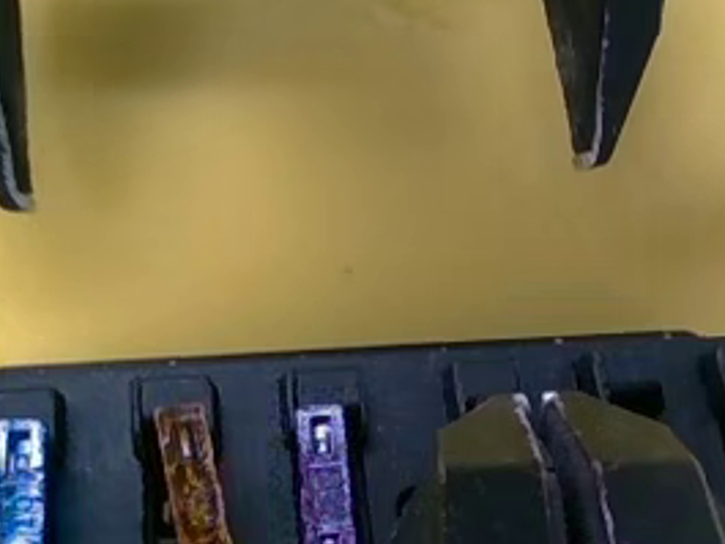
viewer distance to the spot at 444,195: 15 centimeters
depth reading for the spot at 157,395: 12 centimeters
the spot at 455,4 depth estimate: 17 centimeters
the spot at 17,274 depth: 14 centimeters
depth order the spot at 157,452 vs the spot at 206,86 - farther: the spot at 206,86
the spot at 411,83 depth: 16 centimeters
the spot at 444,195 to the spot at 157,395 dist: 6 centimeters
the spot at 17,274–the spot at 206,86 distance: 4 centimeters
